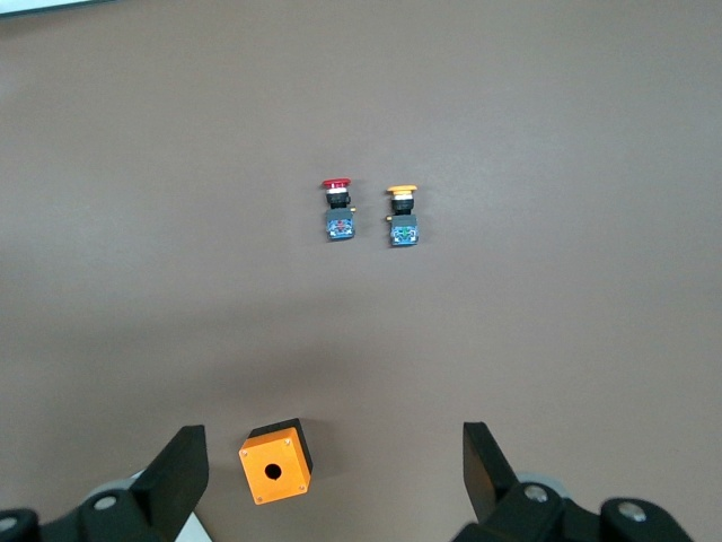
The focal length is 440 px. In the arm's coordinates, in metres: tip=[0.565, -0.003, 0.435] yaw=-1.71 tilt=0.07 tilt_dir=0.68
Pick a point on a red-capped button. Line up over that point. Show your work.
Red-capped button: at (336, 209)
Spot straight below the gripper: (369, 294)
Error right in the picture ≈ -0.039 m
Error up in the picture ≈ 0.114 m
Picture right, in the arm's axes = (cos(yaw), sin(yaw)) = (cos(-1.71), sin(-1.71)) = (-0.139, -0.990)
Picture up, in the arm's axes = (-sin(yaw), cos(yaw)) = (0.990, -0.139)
Move = error right × picture right + error up × picture up = -0.039 × (-0.139, -0.990) + 0.114 × (0.990, -0.139) = (0.118, 0.023) m
New position = tip + move = (0.565, -0.003) + (0.118, 0.023) = (0.683, 0.020) m
Length of the move = √(0.118² + 0.023²) = 0.120 m
Already lined up (within 0.02 m)? 0.120 ≥ 0.02, so no
